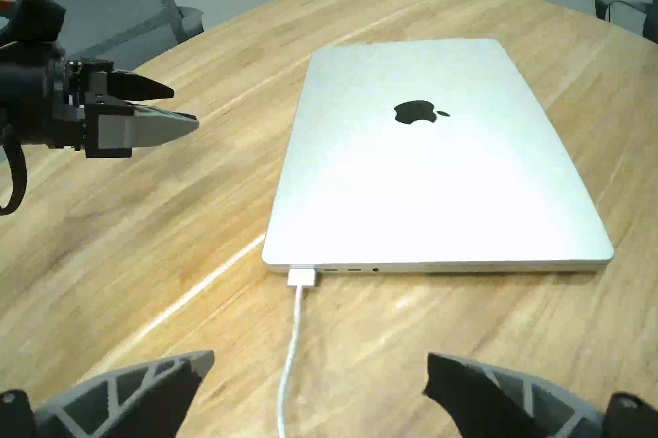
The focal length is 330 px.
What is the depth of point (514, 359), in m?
0.166
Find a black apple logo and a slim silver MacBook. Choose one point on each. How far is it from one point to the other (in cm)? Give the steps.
Black apple logo: at (410, 111), depth: about 27.3 cm
Slim silver MacBook: at (427, 162), depth: about 23.5 cm
Difference across the image: about 5.8 cm
Depth difference = 27.3 - 23.5 = 3.8 cm
Straight-line distance = sqrt(difference across the image^2 + depth difference^2) = sqrt(5.8^2 + 3.8^2) = 6.9 cm
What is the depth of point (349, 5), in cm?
50.8
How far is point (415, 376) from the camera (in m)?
0.171
